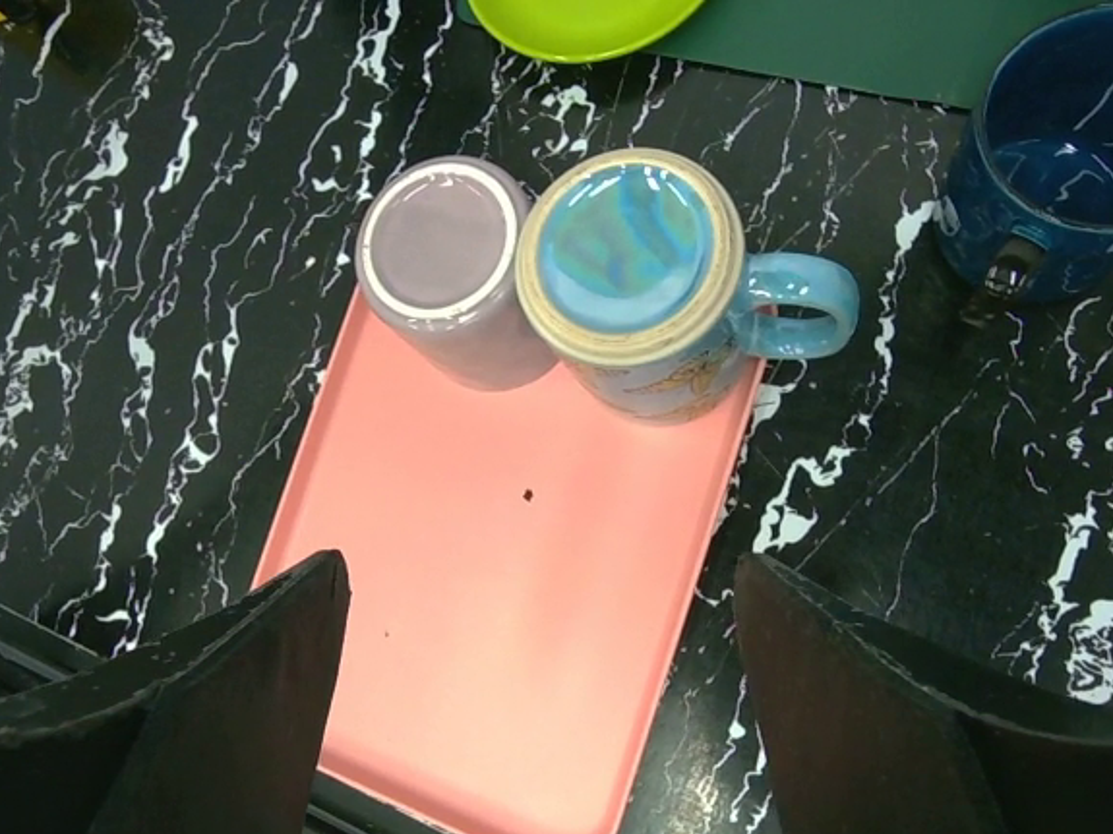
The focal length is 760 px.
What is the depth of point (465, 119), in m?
0.427
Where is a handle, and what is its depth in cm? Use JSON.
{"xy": [786, 279], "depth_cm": 27.0}
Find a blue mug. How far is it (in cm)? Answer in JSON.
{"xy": [1050, 173], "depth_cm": 34.0}
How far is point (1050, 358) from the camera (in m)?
0.337
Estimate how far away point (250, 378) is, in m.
0.437
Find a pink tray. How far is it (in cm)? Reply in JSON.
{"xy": [521, 533], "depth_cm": 38.2}
